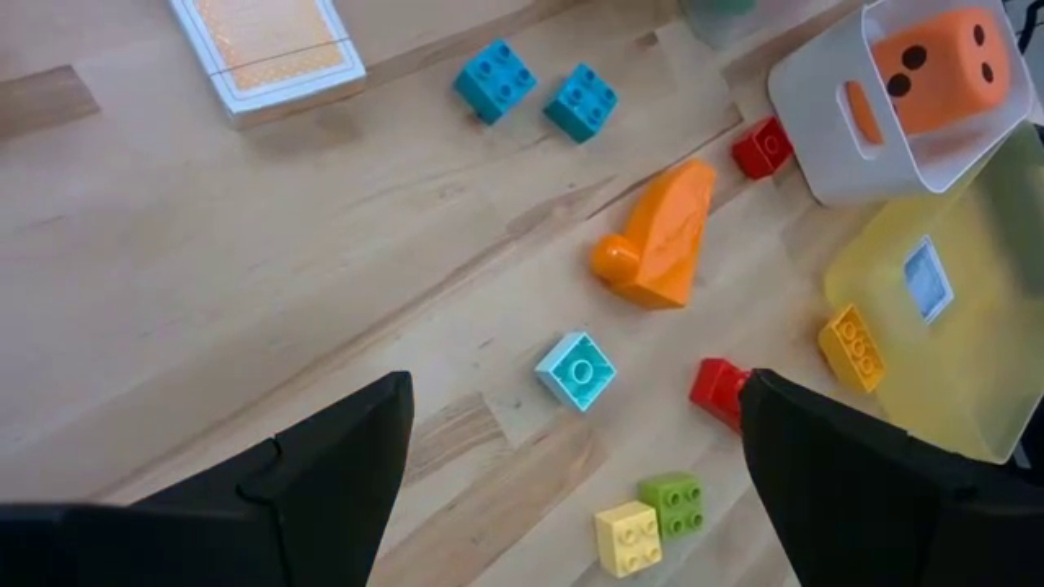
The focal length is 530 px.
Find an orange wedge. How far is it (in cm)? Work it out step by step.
Pixel: (663, 245)
Endpoints: (635, 301), (663, 172)
Span in pixels = √((663 - 635)² + (301 - 172)²) = 132 px
Physical span ≈ 8.5 cm
Distance = focal length · physical span / span in pixels = 530 · 8.5 / 132 = 34.1 cm
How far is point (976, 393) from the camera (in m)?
0.440
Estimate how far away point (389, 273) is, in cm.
27.5
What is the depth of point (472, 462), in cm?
28.6
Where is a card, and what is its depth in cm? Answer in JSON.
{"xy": [268, 46], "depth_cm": 24.2}
